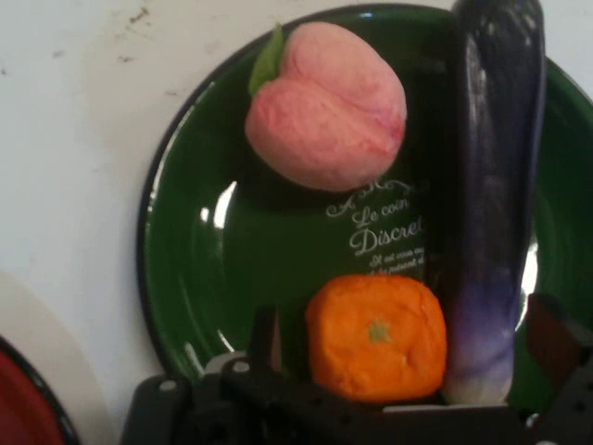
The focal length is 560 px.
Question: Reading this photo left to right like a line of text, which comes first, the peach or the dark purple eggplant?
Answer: the peach

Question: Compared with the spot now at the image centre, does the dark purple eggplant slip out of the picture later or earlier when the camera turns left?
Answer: earlier

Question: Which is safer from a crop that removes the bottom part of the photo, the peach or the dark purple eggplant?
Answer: the dark purple eggplant

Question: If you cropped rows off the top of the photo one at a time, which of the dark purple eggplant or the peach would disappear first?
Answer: the dark purple eggplant

